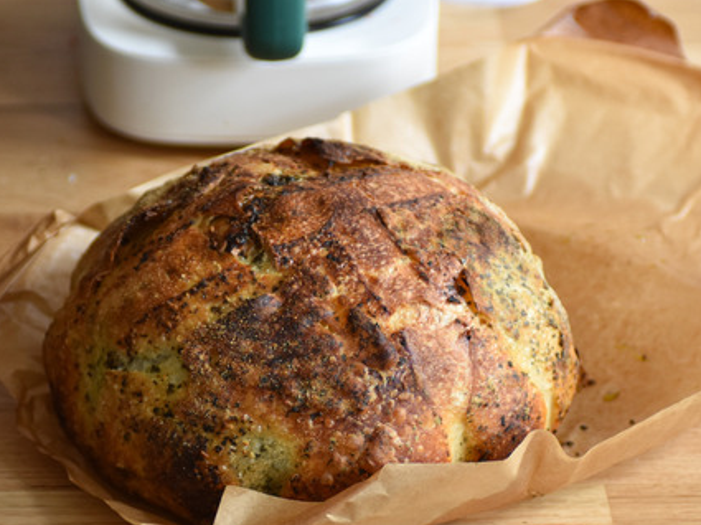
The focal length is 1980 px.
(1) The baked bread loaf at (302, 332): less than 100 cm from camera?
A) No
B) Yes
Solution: B) Yes
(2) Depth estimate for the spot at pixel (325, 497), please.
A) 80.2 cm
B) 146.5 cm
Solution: A) 80.2 cm
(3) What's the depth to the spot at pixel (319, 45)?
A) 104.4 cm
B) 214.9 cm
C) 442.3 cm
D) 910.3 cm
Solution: A) 104.4 cm
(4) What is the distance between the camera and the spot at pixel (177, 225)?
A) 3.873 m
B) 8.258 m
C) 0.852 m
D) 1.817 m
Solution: C) 0.852 m
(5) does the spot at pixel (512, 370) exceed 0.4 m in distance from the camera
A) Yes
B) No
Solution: A) Yes
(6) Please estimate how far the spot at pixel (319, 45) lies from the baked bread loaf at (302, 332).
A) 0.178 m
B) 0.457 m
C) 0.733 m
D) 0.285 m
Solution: D) 0.285 m
